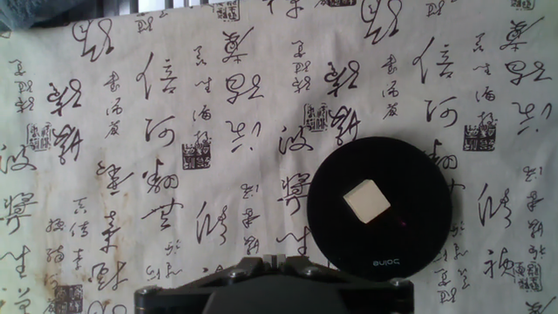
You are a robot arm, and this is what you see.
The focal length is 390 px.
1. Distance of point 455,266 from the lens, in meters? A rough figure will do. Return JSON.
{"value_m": 0.42}
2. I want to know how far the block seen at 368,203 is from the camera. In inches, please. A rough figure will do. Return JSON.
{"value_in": 15}
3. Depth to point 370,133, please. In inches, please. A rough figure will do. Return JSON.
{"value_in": 17}
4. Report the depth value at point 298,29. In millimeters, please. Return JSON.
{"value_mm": 425}
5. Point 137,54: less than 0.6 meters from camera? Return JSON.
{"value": true}
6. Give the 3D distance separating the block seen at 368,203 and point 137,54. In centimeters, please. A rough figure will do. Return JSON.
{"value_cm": 29}
